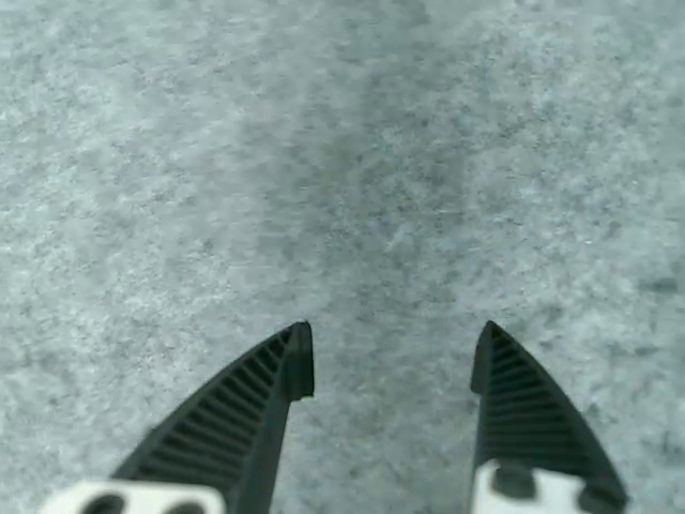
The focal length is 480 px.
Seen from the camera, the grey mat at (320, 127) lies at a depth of 6.8 inches.
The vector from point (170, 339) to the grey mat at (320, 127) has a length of 3.7 inches.
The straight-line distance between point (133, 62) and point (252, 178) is 2.3 inches.
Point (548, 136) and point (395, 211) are 2.4 inches apart.
